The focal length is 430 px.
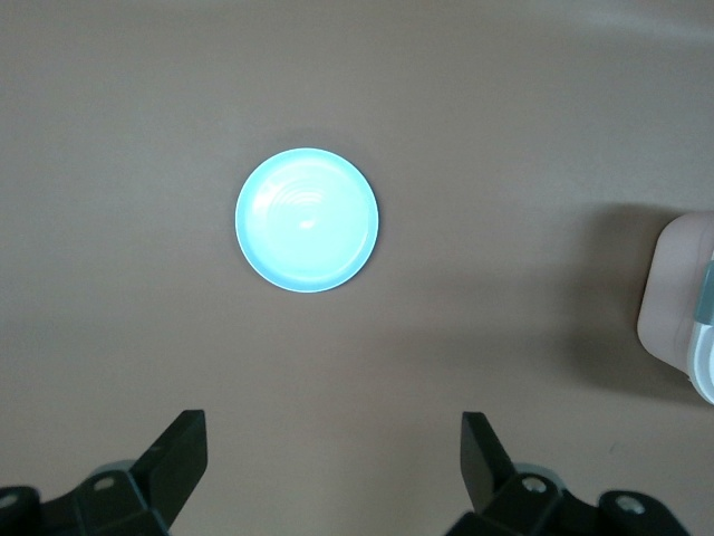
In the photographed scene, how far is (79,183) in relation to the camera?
577 mm

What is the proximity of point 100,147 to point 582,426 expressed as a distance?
2.496 ft

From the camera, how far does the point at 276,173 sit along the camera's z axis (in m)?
0.562

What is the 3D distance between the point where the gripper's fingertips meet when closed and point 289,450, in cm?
49.4

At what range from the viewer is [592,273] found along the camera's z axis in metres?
0.579

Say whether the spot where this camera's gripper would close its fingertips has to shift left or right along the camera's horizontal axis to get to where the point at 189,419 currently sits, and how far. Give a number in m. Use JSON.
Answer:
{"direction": "left", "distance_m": 0.046}

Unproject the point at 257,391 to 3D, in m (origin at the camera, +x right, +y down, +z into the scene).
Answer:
(-0.145, 0.165, 0.603)

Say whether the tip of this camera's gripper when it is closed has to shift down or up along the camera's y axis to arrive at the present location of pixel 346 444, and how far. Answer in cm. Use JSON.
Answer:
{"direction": "down", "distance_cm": 18.1}

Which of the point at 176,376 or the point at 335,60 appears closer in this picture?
the point at 335,60

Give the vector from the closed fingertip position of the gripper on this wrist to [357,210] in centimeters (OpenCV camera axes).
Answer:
(0.6, -14.4, 40.1)

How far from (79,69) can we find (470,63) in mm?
509

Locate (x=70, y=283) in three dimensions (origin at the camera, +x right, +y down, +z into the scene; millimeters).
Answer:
(-400, 14, 591)

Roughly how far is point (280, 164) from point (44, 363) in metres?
0.437

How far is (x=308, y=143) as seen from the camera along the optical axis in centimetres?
56.7

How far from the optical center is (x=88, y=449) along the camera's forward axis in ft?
2.020

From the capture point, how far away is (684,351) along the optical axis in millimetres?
473

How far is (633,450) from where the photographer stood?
60.4cm

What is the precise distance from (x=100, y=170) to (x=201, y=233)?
6.24 inches

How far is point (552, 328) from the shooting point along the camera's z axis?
23.14 inches

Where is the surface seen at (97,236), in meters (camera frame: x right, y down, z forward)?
(-0.358, -0.050, 0.584)

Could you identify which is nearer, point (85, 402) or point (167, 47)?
point (167, 47)

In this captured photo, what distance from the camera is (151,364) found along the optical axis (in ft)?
1.974

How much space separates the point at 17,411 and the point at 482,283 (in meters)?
0.679

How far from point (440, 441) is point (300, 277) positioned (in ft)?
0.990

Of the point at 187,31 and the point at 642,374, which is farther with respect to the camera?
the point at 642,374
